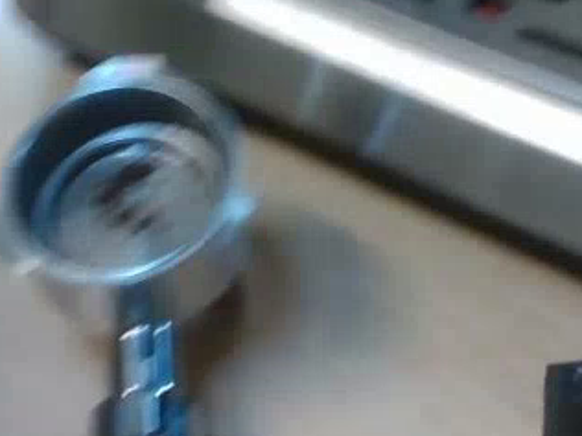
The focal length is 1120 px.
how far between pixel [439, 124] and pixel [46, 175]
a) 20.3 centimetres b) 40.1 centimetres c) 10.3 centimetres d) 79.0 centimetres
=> c)
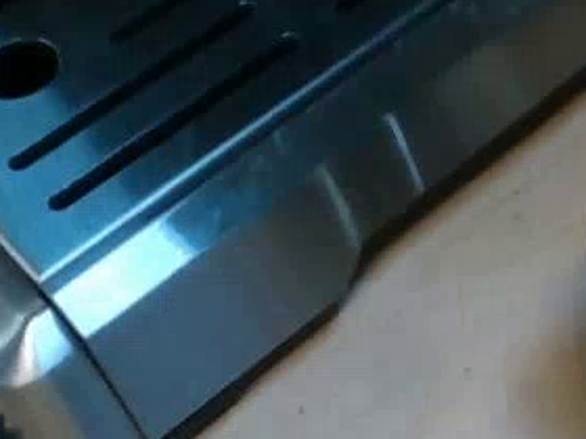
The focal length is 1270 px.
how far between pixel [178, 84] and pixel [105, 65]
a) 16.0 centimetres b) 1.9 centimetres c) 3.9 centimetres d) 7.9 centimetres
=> b)
